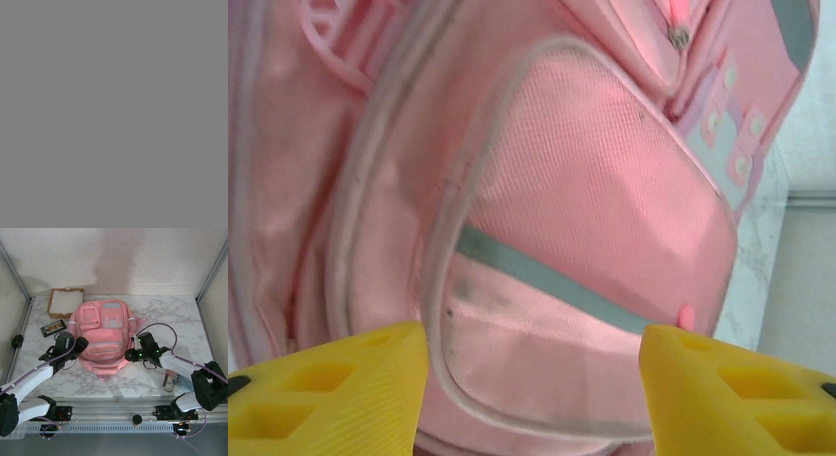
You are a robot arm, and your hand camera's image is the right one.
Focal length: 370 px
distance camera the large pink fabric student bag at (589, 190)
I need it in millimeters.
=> 159 mm
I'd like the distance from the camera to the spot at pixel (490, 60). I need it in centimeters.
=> 13.5 cm
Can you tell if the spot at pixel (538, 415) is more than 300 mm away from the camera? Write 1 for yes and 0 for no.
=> 0
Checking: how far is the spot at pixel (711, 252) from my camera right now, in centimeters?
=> 24.4 cm
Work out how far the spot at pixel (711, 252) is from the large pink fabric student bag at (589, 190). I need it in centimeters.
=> 13.1 cm
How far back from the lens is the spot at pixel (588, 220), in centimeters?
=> 16.0 cm
